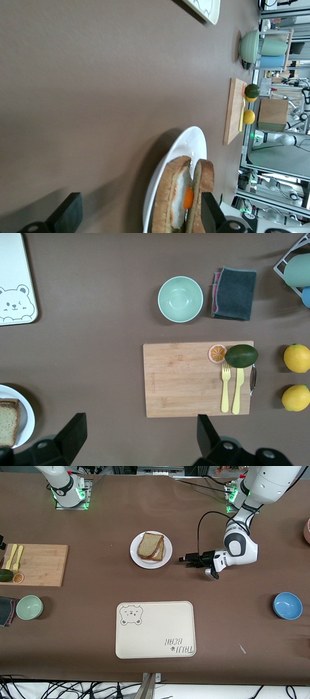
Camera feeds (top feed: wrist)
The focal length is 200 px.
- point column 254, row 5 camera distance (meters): 0.957
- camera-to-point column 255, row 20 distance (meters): 1.051
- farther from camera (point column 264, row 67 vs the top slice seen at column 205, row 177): point column 264, row 67
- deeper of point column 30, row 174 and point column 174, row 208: point column 174, row 208
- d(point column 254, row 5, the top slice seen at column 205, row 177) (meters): 1.006
